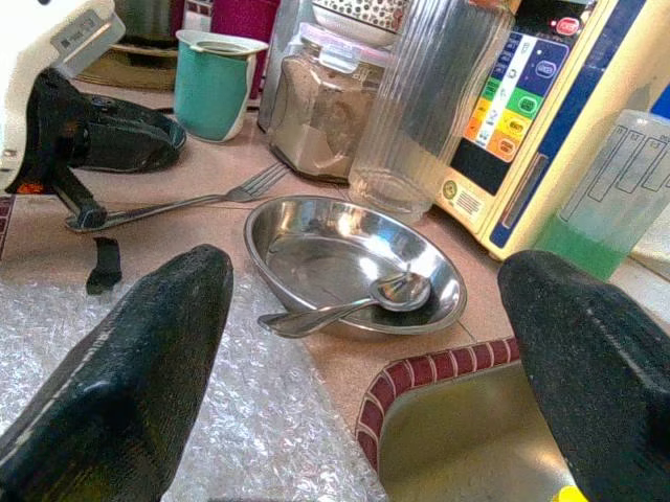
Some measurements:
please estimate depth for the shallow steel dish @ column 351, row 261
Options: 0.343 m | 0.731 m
0.343 m
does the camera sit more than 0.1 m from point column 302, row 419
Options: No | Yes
Yes
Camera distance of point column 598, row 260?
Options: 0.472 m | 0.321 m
0.321 m
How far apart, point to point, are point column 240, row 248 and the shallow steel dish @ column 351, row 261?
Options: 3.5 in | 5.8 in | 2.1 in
3.5 in
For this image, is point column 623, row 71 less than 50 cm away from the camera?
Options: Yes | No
Yes
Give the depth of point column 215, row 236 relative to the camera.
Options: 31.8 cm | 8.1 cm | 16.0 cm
31.8 cm
